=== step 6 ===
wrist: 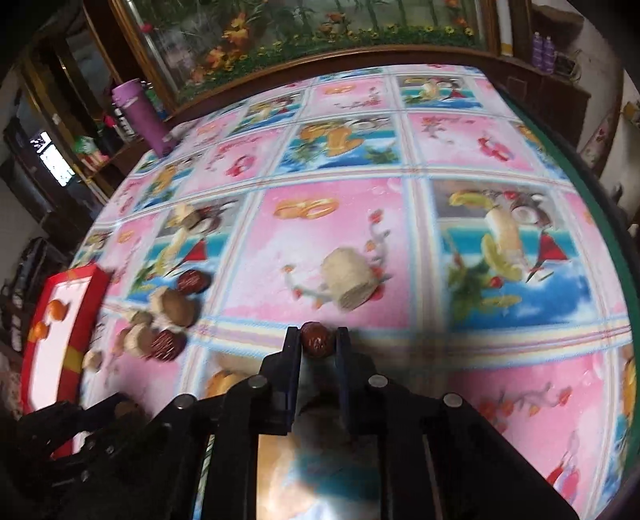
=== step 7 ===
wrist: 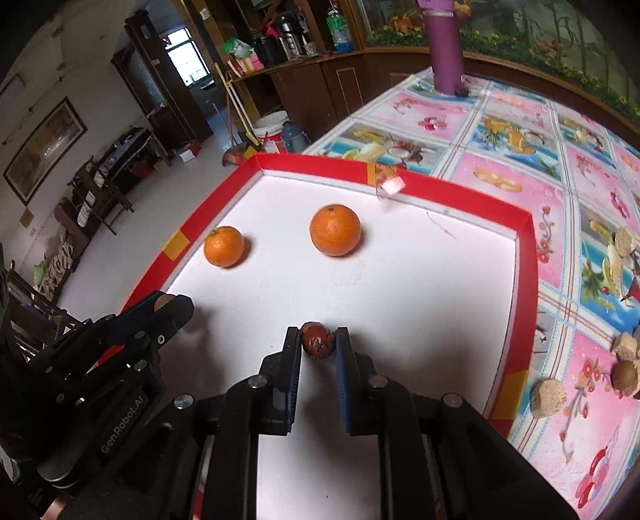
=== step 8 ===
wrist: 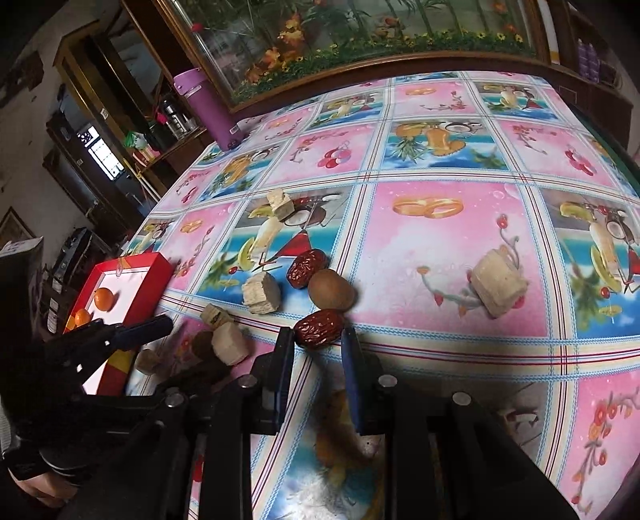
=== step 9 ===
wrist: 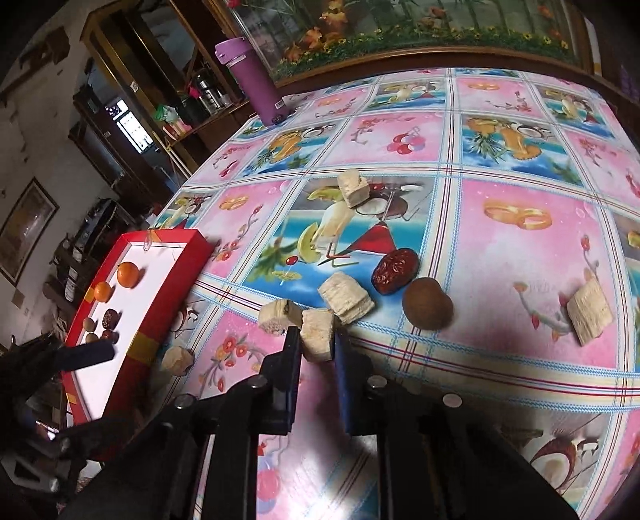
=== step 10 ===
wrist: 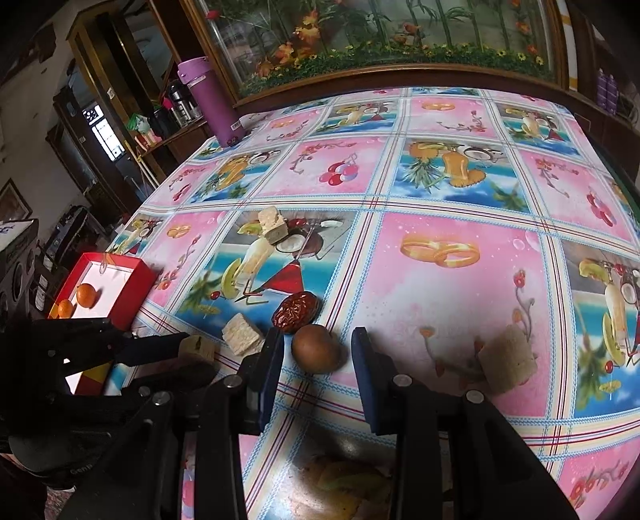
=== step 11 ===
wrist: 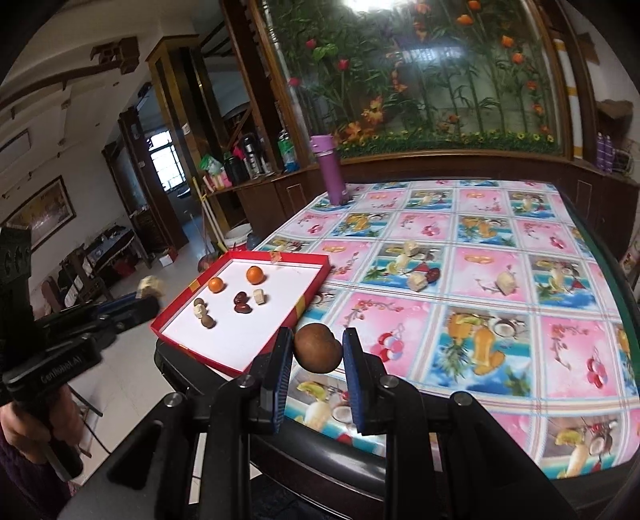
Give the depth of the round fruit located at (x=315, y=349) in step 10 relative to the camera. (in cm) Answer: 11.0 centimeters
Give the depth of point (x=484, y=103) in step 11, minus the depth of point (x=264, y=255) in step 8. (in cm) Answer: 70.5 centimeters
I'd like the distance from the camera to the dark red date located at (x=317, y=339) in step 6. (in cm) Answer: 11.6 centimeters
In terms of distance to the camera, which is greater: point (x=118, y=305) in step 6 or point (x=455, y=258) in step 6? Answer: Point (x=118, y=305) in step 6
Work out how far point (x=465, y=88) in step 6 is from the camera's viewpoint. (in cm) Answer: 25.9 centimeters
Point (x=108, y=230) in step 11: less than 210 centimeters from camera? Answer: Nope
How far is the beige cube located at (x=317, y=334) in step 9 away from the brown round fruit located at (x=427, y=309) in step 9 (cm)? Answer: 5.2 centimeters
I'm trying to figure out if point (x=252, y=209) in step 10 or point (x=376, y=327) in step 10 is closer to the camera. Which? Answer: Point (x=376, y=327) in step 10
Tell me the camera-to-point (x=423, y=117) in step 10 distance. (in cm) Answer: 27.7 centimeters
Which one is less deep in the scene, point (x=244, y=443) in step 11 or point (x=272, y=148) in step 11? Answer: Point (x=244, y=443) in step 11
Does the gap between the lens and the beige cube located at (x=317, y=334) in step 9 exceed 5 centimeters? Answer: Yep
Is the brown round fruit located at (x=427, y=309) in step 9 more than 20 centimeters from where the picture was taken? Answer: Nope
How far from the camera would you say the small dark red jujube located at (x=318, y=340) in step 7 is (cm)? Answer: 11.4 centimeters
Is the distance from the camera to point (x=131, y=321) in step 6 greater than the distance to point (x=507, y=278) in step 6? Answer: Yep
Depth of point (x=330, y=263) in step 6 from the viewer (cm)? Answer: 13.2 centimeters
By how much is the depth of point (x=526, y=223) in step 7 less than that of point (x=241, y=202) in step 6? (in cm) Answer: 9.9 centimeters
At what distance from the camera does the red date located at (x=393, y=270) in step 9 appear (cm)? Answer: 12.6 centimeters
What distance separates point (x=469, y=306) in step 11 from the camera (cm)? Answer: 28.5 centimeters
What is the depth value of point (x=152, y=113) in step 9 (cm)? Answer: 138.2 centimeters
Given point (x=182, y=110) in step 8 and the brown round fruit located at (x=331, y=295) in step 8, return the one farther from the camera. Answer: Point (x=182, y=110) in step 8
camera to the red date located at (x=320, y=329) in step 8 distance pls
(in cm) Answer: 11.9 centimeters
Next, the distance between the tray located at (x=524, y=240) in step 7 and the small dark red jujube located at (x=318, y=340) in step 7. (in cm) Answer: 15.2 centimeters
